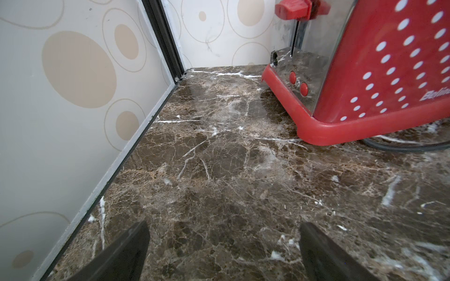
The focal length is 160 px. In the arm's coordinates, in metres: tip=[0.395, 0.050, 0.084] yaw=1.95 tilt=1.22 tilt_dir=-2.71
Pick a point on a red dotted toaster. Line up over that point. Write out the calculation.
Red dotted toaster: pixel (365, 73)
Where the gripper would land: (234, 254)
Error right in the image ≈ 0.128 m
Error up in the image ≈ 0.106 m
Image right, in the arm's axes = (cos(yaw), sin(yaw)) = (cos(1.95), sin(1.95)) = (-0.370, 0.929)
Image up, in the arm's axes = (-sin(yaw), cos(yaw)) = (-0.929, -0.370)
Move = error right * image right + error up * image up = 0.128 * (-0.370, 0.929) + 0.106 * (-0.929, -0.370) = (-0.146, 0.080) m
New position = tip + move = (0.395, 0.050) + (-0.146, 0.080) = (0.249, 0.130) m
Distance to move = sqrt((-0.146)^2 + 0.080^2) = 0.166 m
Lined up before moving (within 0.02 m)? 0.166 >= 0.02, so no
